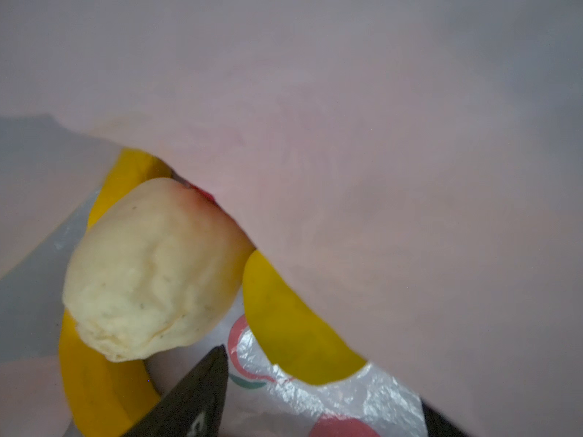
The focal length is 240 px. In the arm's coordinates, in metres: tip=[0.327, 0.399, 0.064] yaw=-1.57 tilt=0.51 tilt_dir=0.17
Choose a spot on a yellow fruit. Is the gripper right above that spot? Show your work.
Yellow fruit: at (301, 345)
Spot straight below the gripper: (330, 311)
Gap right in the image ≈ -0.008 m
Gap up in the image ≈ 0.004 m
Image right, in the arm's axes = (cos(yaw), sin(yaw)) = (cos(-1.57), sin(-1.57)) = (0.001, -1.000)
Image up, in the arm's axes = (-sin(yaw), cos(yaw)) = (1.000, 0.001)
Move = gap right × image right + gap up × image up = -0.008 × (0.001, -1.000) + 0.004 × (1.000, 0.001) = (0.004, 0.008) m
Target = tip + move = (0.327, 0.399) + (0.004, 0.008) = (0.331, 0.407) m
Length of the move = √(0.004² + 0.008²) = 0.009 m
Lined up (within 0.02 m)? 0.009 < 0.02, so yes
